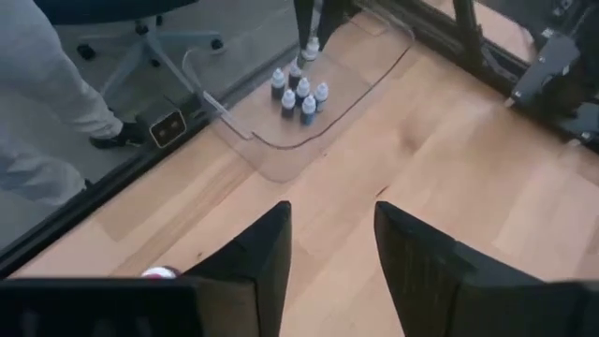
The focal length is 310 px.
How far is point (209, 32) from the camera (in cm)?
156.7
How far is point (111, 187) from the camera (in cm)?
35.8
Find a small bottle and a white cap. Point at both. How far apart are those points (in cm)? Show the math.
Small bottle: at (277, 80), depth: about 41.0 cm
White cap: at (309, 106), depth: about 40.2 cm
Offset in the image plane: about 5.6 cm
Depth offset = 41.0 - 40.2 = 0.8 cm
Distance = sqrt(offset in the image plane^2 + depth offset^2) = sqrt(5.6^2 + 0.8^2) = 5.7 cm
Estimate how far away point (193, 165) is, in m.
0.386
